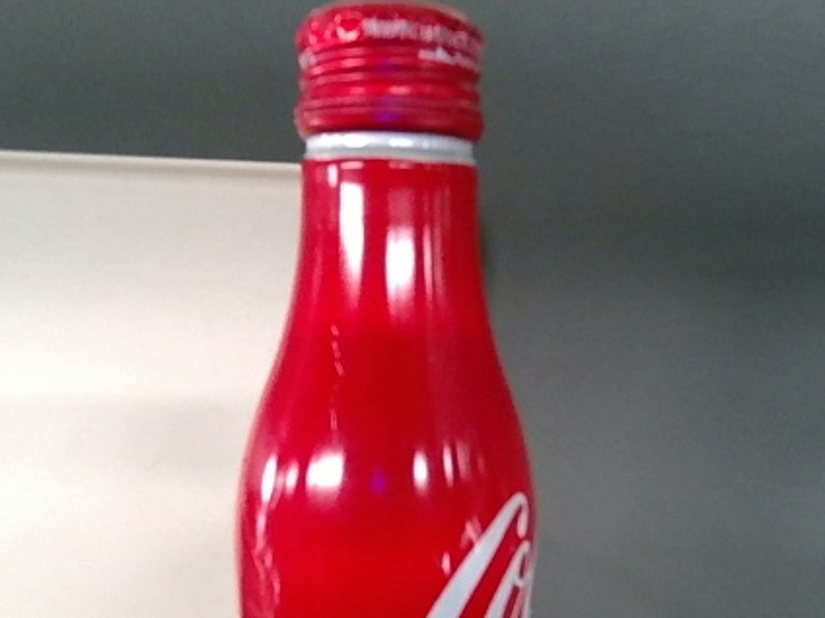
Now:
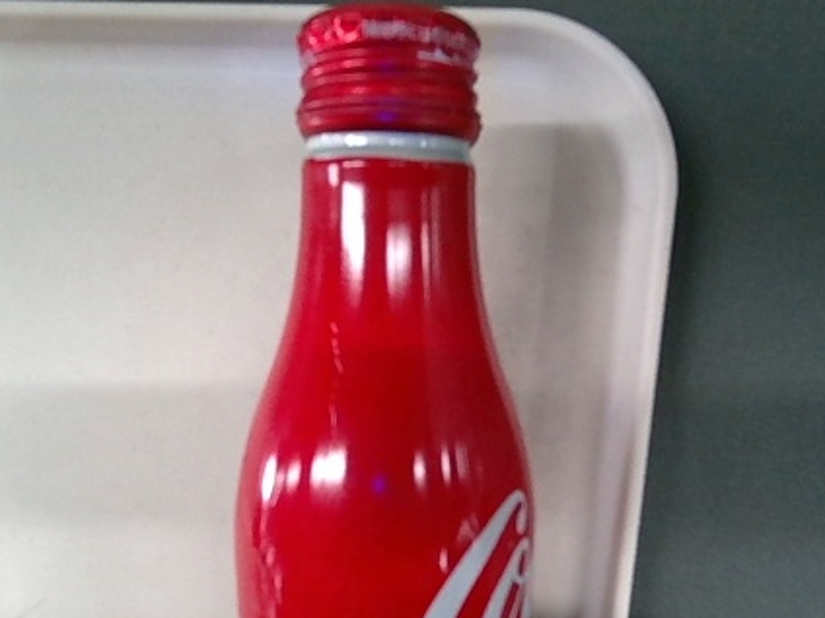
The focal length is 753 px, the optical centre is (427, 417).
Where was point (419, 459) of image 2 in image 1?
moved
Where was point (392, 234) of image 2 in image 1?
moved
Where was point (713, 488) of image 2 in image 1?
hidden
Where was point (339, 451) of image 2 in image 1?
moved
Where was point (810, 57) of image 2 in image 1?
[556, 187]
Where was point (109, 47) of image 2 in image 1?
[191, 170]
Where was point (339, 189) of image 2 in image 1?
moved
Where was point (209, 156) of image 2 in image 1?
[245, 231]
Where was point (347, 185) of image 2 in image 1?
moved
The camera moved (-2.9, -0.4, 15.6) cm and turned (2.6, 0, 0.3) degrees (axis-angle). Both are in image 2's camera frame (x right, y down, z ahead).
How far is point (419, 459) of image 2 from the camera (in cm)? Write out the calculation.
Same point in image 1: it moved, so can't triangulate
Depth by eye ≈ 10.4 cm
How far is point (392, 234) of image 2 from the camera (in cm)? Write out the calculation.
Same point in image 1: it moved, so can't triangulate
Depth by eye ≈ 10.4 cm
